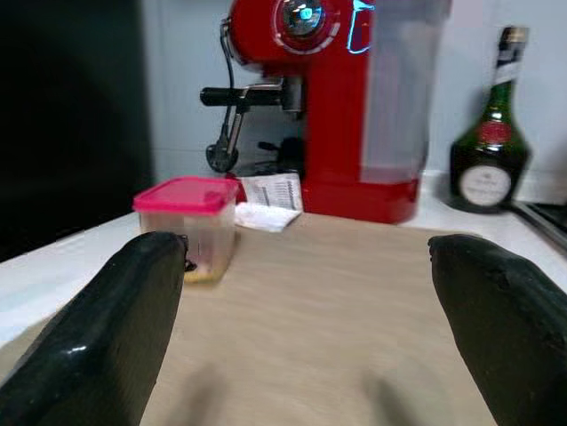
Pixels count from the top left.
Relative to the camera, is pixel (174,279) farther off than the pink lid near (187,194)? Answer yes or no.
No.
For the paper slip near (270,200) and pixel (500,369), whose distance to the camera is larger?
The paper slip near (270,200).
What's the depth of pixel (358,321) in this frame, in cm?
~21.4 centimetres.
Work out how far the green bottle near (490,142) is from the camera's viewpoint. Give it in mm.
~463 millimetres.
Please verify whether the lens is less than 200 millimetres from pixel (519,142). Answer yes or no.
No.
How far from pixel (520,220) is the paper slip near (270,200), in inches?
~12.1 inches.
